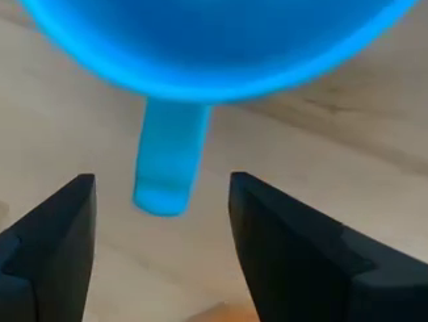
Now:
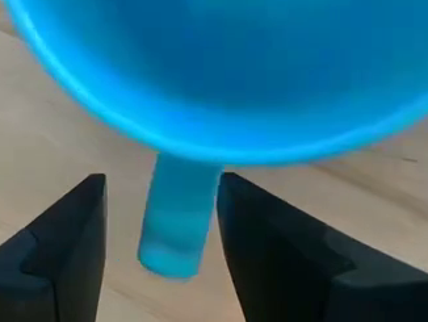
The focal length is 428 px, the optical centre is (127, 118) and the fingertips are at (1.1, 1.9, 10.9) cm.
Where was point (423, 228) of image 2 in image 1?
[414, 182]
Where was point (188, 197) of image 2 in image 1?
[177, 139]
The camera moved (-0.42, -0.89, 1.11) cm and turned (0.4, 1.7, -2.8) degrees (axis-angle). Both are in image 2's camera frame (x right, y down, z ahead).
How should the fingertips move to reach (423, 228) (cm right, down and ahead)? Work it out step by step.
In image 1: (414, 182)
Lens distortion: small
Corrected for the turn = (414, 182) rotated by (-0.4, -1.7, 2.8) degrees = (393, 197)
Disparity in y = 197 - 228 = -31 px
Pixels from centre = 197 - 118 = 79 px
Depth = (focal length * move down - pixels from centre * move ahead) / disparity = (428 * (-0.89) - 79 * 1.11) / (-31) = (-380.92 - 87.69) / (-31) = -468.61 / (-31) = 15.1 cm
Right of the camera ≈ 10.6 cm
Down from the camera ≈ 3.9 cm
Offset = (right, down, depth) - fingertips = (10.6, 3.9, 15.1) - (1.1, 1.9, 10.9) = (9.5, 2.0, 4.2) cm
Would the fingertips close on that exact spot? no
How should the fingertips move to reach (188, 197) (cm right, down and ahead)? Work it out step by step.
In image 1: (177, 139)
Lens distortion: small
Corrected for the turn = (177, 139) rotated by (-0.4, -1.7, 2.8) degrees = (163, 144)
Disparity in y = 144 - 197 = -53 px
Pixels from centre = 144 - 118 = 26 px
Depth = (focal length * move down - pixels from centre * move ahead) / disparity = (428 * (-0.89) - 26 * 1.11) / (-53) = (-380.92 - 28.86) / (-53) = -409.78 / (-53) = 7.7 cm
Right of the camera = (x - centre x) * depth / focal length = (188 - 127) * 7.7 / 428 = 1.1 cm
Down from the camera = (y - centre y) * depth / focal length = (197 - 118) * 7.7 / 428 = 1.4 cm
Offset = (right, down, depth) - fingertips = (1.1, 1.4, 7.7) - (1.1, 1.9, 10.9) = (0.0, -0.5, -3.2) cm
Would the fingertips close on that exact spot? maybe
